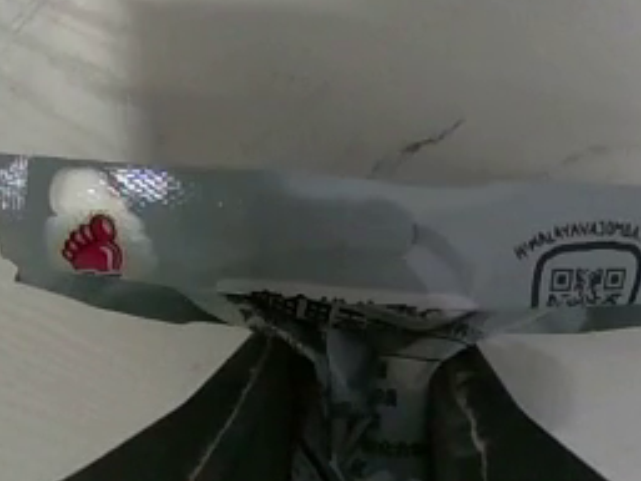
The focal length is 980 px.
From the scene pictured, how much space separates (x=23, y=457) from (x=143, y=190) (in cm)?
8.0

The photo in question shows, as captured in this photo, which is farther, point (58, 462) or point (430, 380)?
point (58, 462)

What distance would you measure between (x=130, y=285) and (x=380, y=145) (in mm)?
41

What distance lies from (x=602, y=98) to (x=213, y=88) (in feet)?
0.181

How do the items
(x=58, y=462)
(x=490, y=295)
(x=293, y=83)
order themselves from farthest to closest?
(x=58, y=462)
(x=293, y=83)
(x=490, y=295)

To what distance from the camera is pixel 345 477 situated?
13.2 cm

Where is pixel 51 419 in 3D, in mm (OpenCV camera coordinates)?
(-46, 31, 171)

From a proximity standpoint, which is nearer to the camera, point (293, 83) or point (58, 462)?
point (293, 83)

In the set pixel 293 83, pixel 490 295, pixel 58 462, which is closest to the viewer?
pixel 490 295

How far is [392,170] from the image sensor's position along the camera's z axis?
14.4cm

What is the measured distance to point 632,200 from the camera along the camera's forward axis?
0.113 metres

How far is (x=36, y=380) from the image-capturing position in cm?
16.7

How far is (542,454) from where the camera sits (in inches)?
3.60

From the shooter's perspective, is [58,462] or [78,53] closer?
[78,53]

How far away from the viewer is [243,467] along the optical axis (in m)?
0.099

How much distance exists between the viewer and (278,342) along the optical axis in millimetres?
131

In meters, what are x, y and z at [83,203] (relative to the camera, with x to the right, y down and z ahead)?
(-0.027, -0.004, 0.117)

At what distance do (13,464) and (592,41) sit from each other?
122mm

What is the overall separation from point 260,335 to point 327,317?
13 mm

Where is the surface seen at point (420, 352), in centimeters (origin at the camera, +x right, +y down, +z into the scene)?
(1.3, 1.5, 12.8)

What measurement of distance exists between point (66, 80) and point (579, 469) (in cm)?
9.1

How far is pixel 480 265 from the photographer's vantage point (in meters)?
0.114

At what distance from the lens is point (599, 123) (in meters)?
0.138
